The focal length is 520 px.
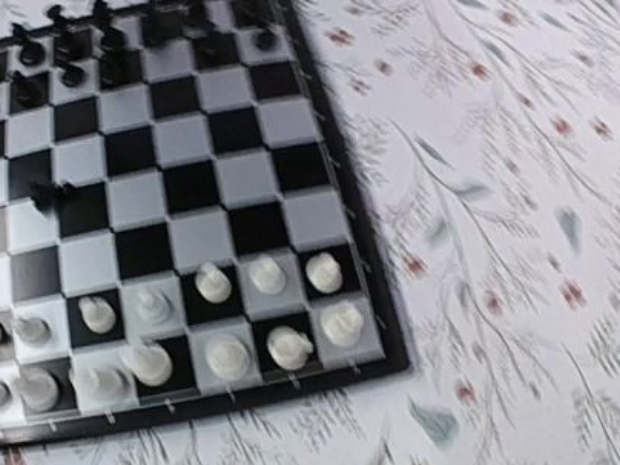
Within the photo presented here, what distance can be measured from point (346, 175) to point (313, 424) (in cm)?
13.9

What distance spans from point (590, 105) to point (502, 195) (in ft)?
0.430

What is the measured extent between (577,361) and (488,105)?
0.183m

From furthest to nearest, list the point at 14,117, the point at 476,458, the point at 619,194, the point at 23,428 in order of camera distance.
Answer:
the point at 619,194 > the point at 14,117 > the point at 476,458 > the point at 23,428

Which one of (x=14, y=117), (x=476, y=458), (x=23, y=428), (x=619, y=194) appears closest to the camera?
(x=23, y=428)

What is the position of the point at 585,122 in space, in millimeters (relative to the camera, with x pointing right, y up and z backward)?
(214, 86, -362)

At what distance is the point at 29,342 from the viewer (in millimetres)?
241

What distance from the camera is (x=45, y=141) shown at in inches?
11.31

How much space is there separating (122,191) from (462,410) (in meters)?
0.228

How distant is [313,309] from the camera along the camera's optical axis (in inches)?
10.58

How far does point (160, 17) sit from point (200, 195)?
14.2 centimetres

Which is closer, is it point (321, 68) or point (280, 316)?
point (280, 316)

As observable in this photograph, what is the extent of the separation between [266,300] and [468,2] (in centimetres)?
30.1

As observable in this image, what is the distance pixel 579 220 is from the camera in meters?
0.329

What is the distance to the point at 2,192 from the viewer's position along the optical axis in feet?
0.893

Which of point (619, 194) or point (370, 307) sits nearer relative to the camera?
point (370, 307)

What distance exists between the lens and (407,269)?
0.301 m

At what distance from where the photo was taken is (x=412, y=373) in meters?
0.279

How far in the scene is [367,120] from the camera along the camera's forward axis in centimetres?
33.6

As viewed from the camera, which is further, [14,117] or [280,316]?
[14,117]

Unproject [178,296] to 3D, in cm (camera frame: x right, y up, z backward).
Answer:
(-6.8, -3.3, -26.3)

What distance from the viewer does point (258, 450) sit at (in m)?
0.255

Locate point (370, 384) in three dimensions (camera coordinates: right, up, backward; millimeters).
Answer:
(34, -81, -274)
